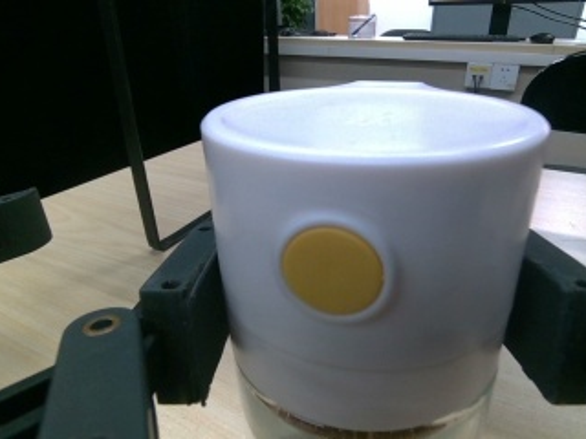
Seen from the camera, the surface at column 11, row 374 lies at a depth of 21.8 centimetres.
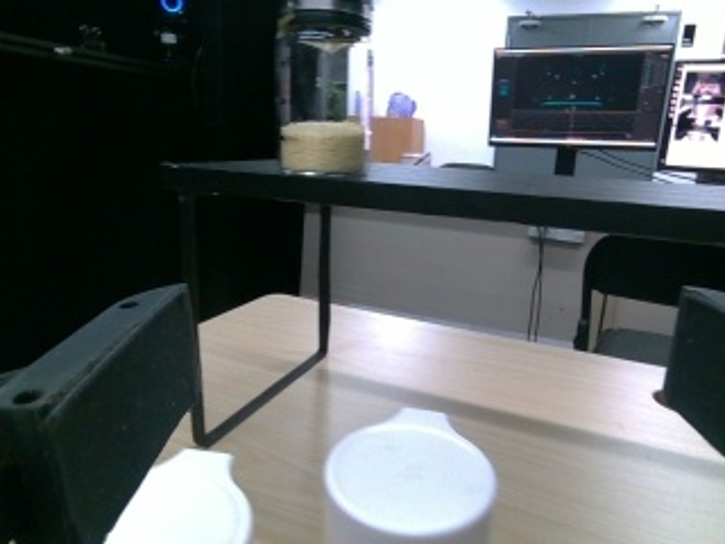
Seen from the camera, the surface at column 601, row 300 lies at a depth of 151.5 centimetres.
